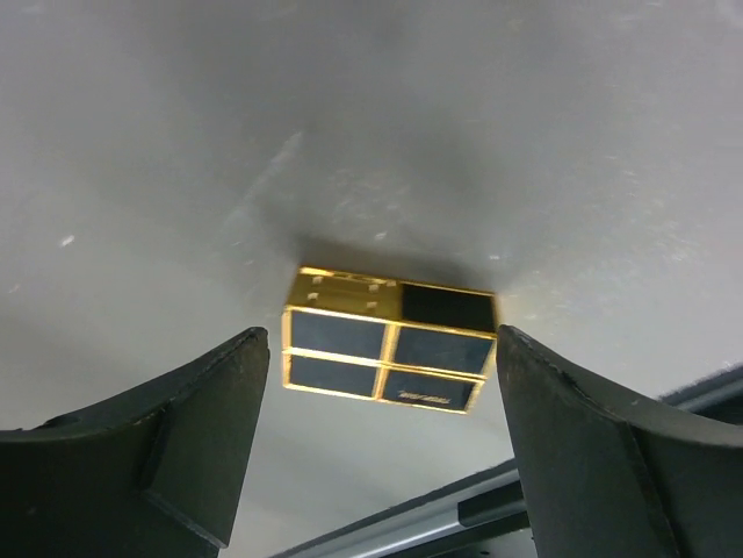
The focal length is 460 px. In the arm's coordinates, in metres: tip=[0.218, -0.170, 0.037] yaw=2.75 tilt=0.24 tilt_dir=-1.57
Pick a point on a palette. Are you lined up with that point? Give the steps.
Palette: at (389, 337)
Where the gripper would land: (381, 328)
Gap right in the image ≈ 0.003 m
Gap up in the image ≈ -0.004 m
Image right, in the arm's axes = (cos(yaw), sin(yaw)) = (cos(2.75), sin(2.75)) = (-0.924, 0.382)
Image up, in the arm's axes = (-sin(yaw), cos(yaw)) = (-0.382, -0.924)
Move = gap right · image right + gap up · image up = 0.003 · (-0.924, 0.382) + (-0.004) · (-0.382, -0.924) = (-0.001, 0.005) m
Goal = tip + move = (0.218, -0.170) + (-0.001, 0.005) = (0.217, -0.165) m
Distance to move = √((-0.001)² + 0.005²) = 0.005 m
Lined up (within 0.02 m)? 0.005 < 0.02, so yes
